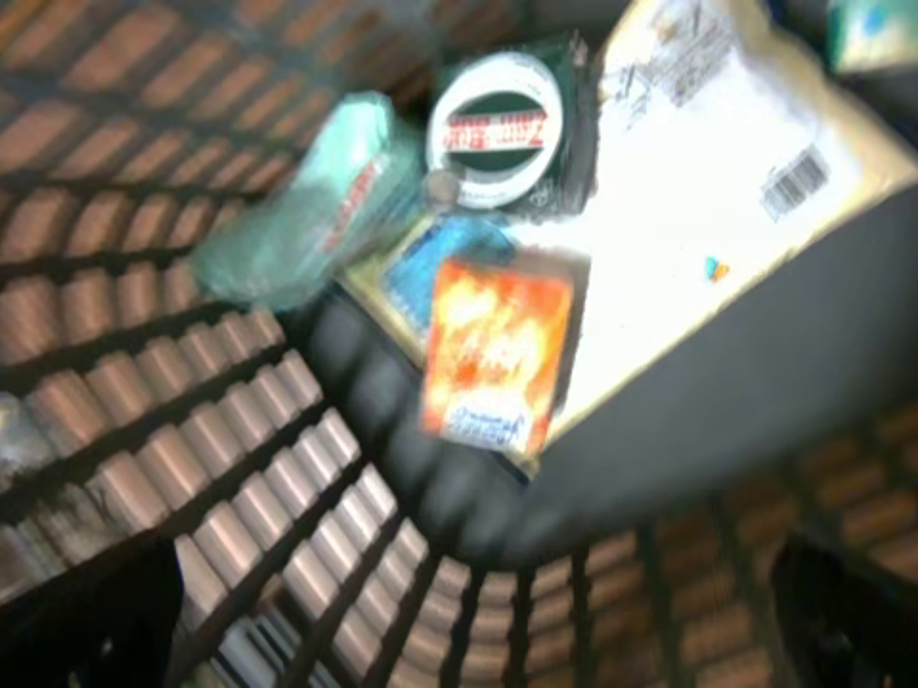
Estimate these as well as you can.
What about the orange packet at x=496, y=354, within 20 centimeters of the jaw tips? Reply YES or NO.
YES.
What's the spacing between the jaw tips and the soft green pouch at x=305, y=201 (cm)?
Approximately 19.8 centimeters.
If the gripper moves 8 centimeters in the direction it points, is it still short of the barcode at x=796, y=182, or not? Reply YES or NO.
YES.
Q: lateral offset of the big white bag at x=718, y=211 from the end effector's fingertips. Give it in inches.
3.8 inches to the right.
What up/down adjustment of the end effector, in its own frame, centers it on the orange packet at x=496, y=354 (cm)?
4.1 centimeters down.
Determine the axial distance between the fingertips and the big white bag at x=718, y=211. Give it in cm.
Approximately 17.1 centimeters.
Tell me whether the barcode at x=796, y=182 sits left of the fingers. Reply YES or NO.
NO.
